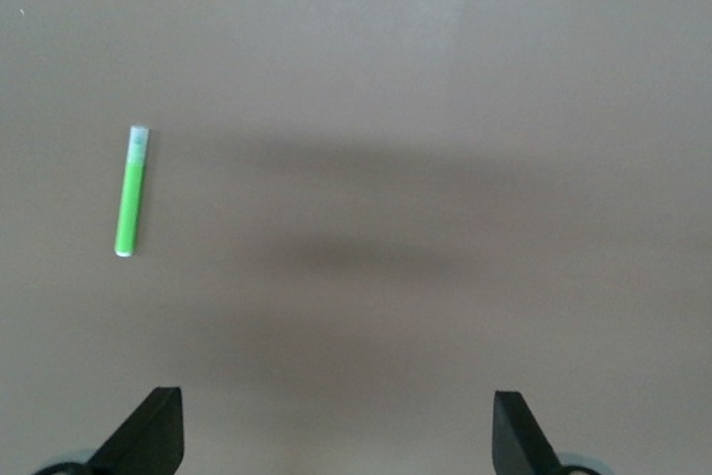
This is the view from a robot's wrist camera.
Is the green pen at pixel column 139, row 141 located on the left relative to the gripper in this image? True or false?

True.

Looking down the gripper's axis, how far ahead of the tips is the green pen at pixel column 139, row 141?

334 millimetres.

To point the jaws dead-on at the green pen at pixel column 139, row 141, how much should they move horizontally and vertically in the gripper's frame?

Left 209 millimetres; up 90 millimetres.

